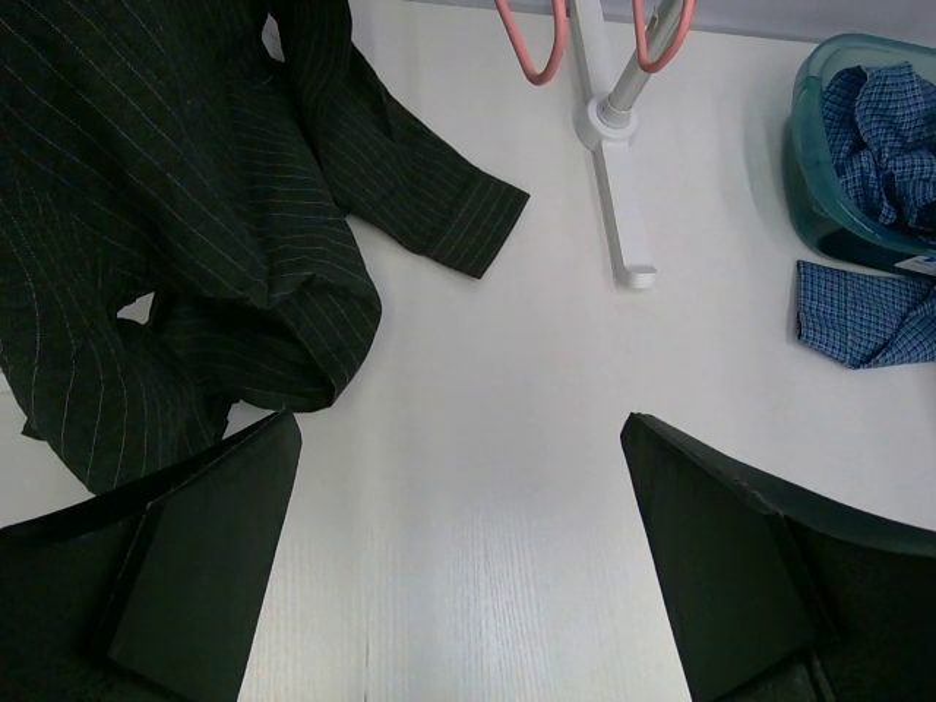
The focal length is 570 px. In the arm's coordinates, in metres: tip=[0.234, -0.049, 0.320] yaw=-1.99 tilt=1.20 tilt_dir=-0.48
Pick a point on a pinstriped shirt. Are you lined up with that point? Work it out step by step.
Pinstriped shirt: at (190, 168)
Where the gripper would land, going straight down: (398, 511)
Offset right in the picture: about -0.116 m
Offset up in the picture: about 0.138 m
Picture right, in the arm's axes = (cos(yaw), sin(yaw)) = (cos(-1.99), sin(-1.99)) = (-0.407, -0.913)
Picture up, in the arm's axes = (-sin(yaw), cos(yaw)) = (0.913, -0.407)
Move = offset right * picture right + offset up * picture up = -0.116 * (-0.407, -0.913) + 0.138 * (0.913, -0.407) = (0.173, 0.050) m
Target = tip + move = (0.234, -0.049) + (0.173, 0.050) = (0.407, 0.001) m
Distance to move = sqrt(0.173^2 + 0.050^2) = 0.180 m
Lined up (within 0.02 m)? 0.180 >= 0.02, so no
